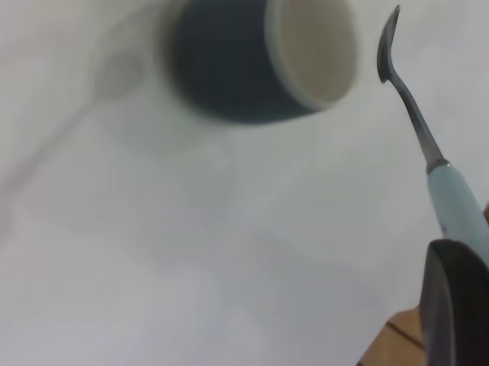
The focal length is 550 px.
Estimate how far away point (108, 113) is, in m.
0.324
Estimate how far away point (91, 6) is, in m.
0.320
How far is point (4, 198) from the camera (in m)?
0.281
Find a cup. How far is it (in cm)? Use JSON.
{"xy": [265, 40], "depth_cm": 28.9}
